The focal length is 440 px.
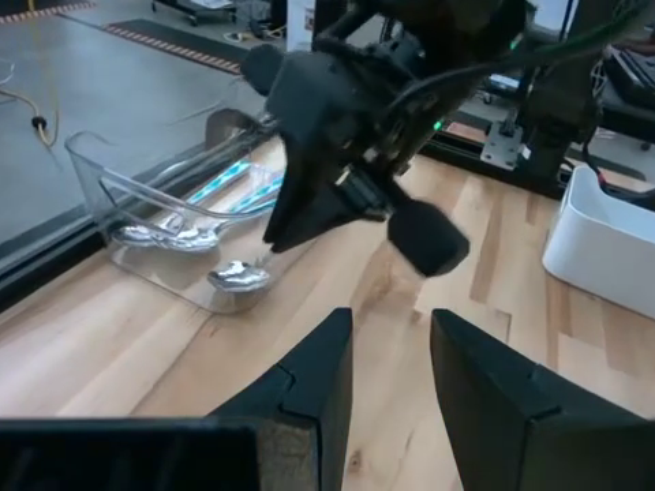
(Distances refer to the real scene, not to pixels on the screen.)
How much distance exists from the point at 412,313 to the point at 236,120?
0.35m

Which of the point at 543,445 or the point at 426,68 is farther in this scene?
the point at 426,68

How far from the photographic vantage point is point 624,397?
1.137ft

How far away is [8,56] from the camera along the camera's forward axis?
115.61 inches

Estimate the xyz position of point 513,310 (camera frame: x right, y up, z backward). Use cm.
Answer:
(17.9, -6.2, -41.4)

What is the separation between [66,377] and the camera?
0.989ft

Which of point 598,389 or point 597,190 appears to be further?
point 597,190

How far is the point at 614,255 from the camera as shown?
0.41 meters

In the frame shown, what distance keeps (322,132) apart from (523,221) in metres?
0.42

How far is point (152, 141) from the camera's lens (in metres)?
2.37

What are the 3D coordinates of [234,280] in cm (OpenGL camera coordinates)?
(-8.0, -3.0, -38.5)

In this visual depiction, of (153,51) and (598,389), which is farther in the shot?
(153,51)

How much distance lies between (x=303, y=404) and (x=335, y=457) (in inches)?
0.72

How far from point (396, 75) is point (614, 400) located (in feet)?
1.03

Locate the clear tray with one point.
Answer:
(97, 177)

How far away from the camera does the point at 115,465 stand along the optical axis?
36 millimetres

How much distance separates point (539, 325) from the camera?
0.40m

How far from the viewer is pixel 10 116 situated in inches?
92.35
